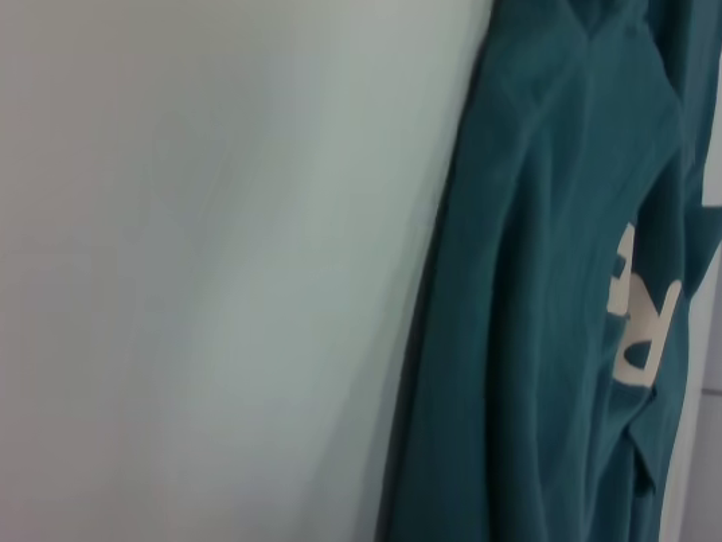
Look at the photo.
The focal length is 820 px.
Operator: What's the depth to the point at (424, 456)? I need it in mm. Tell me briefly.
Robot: The point at (424, 456) sits about 181mm away.
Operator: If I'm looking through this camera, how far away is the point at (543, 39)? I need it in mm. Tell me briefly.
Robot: About 214mm from the camera.
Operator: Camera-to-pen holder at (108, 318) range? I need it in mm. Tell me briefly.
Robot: No pen holder in view, so I can't say.
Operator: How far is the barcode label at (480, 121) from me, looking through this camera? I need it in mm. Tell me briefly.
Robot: I can't spot any barcode label.
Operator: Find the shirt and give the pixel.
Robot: (551, 344)
